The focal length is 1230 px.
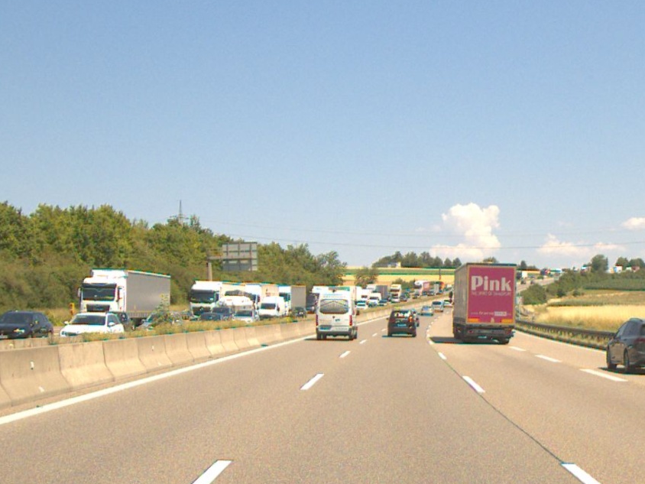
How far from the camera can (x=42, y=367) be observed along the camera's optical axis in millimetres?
21657

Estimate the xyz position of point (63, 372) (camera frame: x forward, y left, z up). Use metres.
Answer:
(22.92, 4.75, -2.29)

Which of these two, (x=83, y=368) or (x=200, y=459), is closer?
(x=200, y=459)

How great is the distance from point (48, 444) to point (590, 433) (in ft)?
22.0

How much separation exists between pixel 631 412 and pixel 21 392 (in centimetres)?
969

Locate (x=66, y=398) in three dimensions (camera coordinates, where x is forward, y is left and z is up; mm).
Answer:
(20994, 4287, -2528)

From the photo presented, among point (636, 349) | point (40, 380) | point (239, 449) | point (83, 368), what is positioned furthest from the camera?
point (636, 349)

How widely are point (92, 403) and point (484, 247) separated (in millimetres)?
43442

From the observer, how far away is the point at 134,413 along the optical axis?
18.2 m

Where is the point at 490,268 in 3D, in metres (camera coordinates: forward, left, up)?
(61.80, -8.45, -1.28)

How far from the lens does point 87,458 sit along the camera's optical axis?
502 inches

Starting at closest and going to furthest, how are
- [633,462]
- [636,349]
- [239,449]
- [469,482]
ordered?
[469,482] < [633,462] < [239,449] < [636,349]

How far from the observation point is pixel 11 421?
16.9m

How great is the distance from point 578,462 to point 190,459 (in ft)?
13.2

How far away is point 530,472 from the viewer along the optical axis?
11.8 meters

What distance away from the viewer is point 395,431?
51.9 ft

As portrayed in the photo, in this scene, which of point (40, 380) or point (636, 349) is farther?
point (636, 349)

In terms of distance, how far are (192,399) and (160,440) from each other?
6.88 metres

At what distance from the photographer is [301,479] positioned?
11.2m

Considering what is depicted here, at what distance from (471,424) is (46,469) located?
271 inches

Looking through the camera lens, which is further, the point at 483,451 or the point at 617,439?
the point at 617,439

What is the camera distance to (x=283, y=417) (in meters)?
17.8

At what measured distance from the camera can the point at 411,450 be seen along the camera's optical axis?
13718 millimetres
